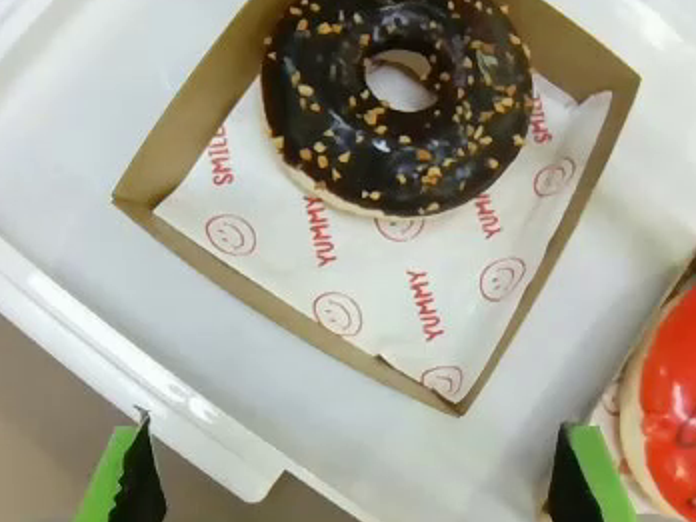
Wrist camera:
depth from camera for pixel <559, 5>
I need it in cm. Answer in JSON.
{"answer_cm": 27.6}
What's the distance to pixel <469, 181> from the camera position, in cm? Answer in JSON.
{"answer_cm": 22.7}
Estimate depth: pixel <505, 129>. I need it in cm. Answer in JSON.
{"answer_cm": 22.7}
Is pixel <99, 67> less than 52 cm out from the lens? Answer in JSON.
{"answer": true}
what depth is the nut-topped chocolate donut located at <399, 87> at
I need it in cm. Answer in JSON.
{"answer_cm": 24.3}
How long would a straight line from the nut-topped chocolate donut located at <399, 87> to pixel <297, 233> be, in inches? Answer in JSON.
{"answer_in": 2.4}
